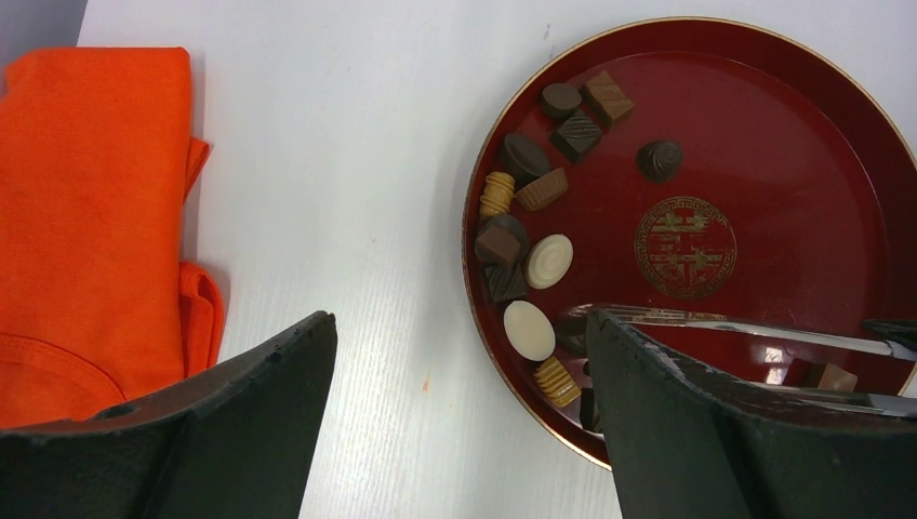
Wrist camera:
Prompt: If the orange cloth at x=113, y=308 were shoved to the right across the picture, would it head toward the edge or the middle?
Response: The middle

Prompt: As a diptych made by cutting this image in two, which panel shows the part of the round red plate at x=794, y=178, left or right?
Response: Right

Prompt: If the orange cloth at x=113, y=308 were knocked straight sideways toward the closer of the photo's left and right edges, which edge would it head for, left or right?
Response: Left

